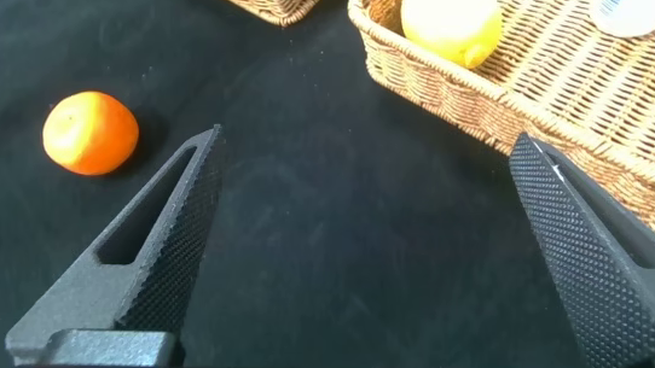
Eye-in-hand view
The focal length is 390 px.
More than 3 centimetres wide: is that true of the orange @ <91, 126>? Yes
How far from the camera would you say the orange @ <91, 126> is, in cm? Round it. 33 centimetres
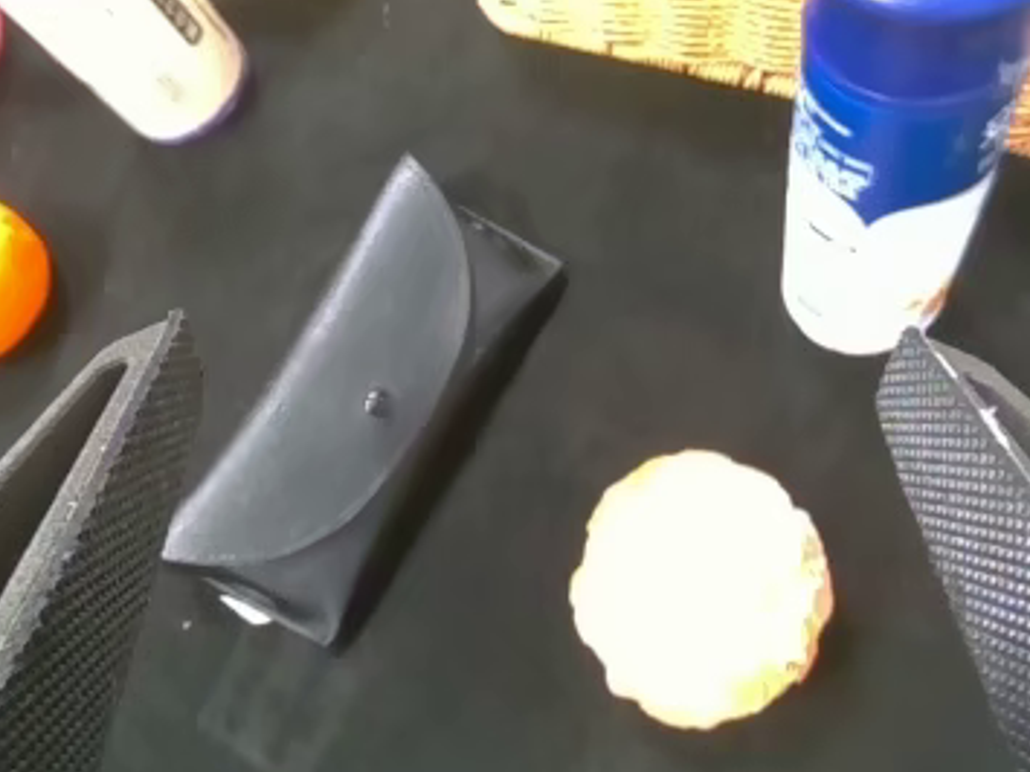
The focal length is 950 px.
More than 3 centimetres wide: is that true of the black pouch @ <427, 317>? Yes
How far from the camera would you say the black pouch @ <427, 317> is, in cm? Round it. 33 centimetres
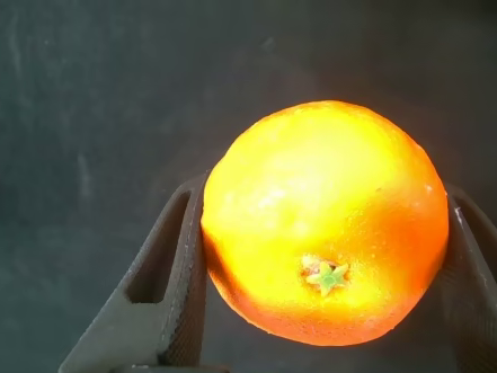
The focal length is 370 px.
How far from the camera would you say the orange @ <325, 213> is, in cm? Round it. 9 centimetres
